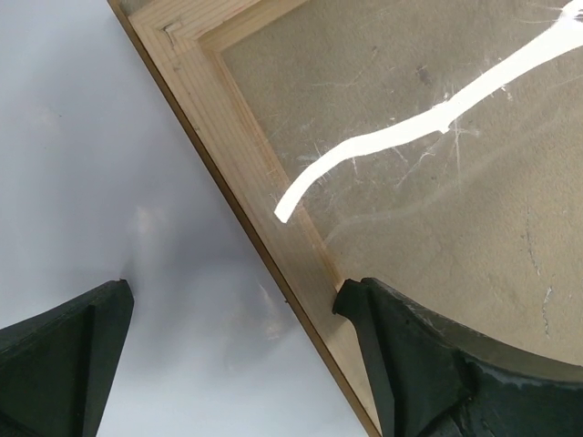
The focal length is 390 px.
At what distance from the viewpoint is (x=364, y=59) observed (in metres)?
0.147

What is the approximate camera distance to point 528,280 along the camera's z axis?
19.5 cm

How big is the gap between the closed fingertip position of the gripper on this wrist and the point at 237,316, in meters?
0.025

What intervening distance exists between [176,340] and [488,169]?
15.2cm

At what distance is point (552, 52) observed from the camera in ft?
0.533

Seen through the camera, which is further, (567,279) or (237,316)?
(567,279)

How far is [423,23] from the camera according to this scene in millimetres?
148

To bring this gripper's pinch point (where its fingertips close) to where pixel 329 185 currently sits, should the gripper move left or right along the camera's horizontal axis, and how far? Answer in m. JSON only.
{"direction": "right", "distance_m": 0.034}

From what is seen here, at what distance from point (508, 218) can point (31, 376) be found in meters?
0.187

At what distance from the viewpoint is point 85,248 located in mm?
143

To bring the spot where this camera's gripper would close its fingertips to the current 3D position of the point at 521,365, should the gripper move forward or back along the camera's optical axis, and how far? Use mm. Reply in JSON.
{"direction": "back", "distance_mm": 74}

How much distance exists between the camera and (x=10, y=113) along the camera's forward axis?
0.125 m

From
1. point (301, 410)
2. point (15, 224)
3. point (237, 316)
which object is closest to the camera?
point (15, 224)

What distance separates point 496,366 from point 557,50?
0.147 m

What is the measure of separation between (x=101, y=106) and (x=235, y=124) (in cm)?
4.7

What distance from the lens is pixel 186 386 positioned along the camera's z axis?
0.561 feet

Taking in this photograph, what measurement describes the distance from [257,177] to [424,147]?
0.228ft

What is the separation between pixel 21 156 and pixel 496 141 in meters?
0.184

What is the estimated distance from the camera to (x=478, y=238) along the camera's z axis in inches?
7.14

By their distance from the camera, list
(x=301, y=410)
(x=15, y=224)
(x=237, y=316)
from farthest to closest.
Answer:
(x=301, y=410) > (x=237, y=316) > (x=15, y=224)

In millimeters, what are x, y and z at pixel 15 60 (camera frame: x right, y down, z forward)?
(-90, -52, 121)

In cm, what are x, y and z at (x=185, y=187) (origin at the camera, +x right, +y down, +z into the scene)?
(-4.0, -1.2, 14.5)

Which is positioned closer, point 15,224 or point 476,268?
point 15,224

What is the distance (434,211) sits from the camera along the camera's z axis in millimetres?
173

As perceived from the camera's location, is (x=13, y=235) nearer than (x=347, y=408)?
Yes

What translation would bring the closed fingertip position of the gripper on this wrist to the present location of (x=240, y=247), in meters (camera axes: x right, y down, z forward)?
(-0.002, -0.015, 0.010)

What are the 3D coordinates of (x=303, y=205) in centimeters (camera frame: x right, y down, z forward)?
(0.5, -0.5, 15.9)
